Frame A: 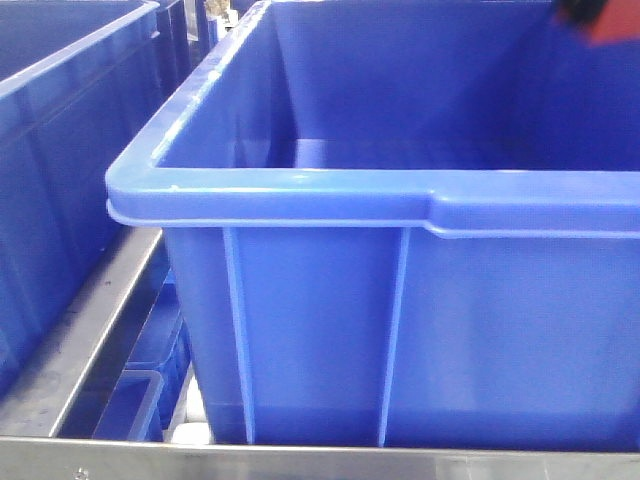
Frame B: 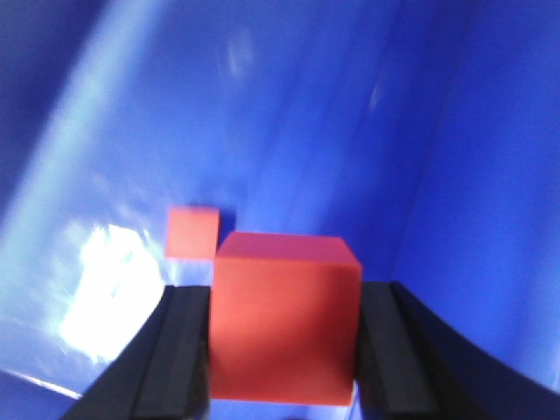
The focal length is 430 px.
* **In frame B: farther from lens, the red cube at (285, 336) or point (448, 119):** Point (448, 119)
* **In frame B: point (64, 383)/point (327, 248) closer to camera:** Point (327, 248)
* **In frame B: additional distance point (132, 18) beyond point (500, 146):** 7.4 cm
